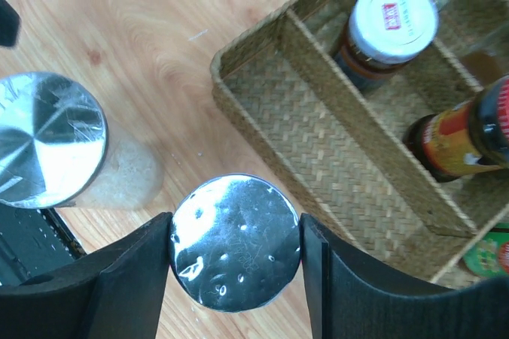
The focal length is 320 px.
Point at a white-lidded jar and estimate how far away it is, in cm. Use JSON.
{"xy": [392, 25], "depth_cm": 23.3}
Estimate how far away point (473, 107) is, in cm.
22.1
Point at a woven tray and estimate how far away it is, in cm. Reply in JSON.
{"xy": [324, 131], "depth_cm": 32.2}
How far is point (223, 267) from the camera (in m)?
0.129
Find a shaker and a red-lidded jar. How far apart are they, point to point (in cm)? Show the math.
Shaker: pixel (51, 157), depth ≈ 15.4 cm
Red-lidded jar: pixel (506, 129), depth ≈ 19.4 cm
Offset in the image plane ≈ 25.2 cm
Depth offset = 19.4 − 15.4 = 4.0 cm
Total distance = √(offset in the image plane² + depth offset²) = √(25.2² + 4.0²) = 25.5 cm
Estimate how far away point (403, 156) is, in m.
0.267
